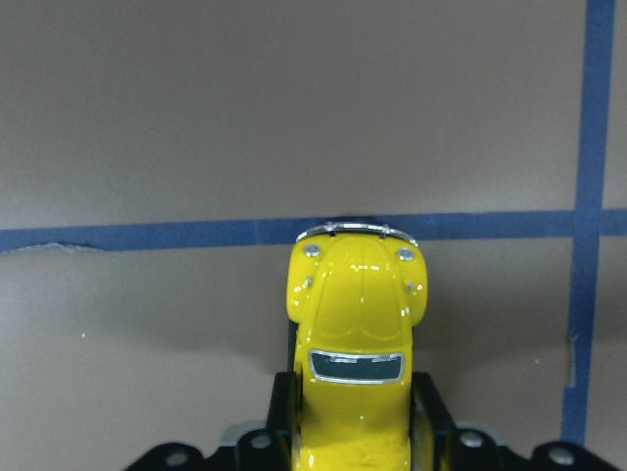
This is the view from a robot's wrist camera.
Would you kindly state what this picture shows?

The picture shows a yellow toy car between the dark fingers of a gripper, above a greyish surface marked with blue tape.

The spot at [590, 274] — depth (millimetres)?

Along the camera's viewing axis, the spot at [590, 274] is 172 millimeters out.

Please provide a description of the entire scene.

A yellow toy car with a rounded hood and silver trim is seen from above, between the dark fingers of a gripper at the bottom of the view. Beneath it is a plain greyish surface marked with strips of blue tape. One strip runs across the view and crosses another on the right side.

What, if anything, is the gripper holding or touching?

The gripper appears to be holding a yellow toy car between its fingers.

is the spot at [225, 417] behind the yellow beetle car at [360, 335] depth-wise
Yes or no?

yes

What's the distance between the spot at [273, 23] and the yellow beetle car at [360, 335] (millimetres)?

The Euclidean distance from the spot at [273, 23] to the yellow beetle car at [360, 335] measures 110 millimeters.

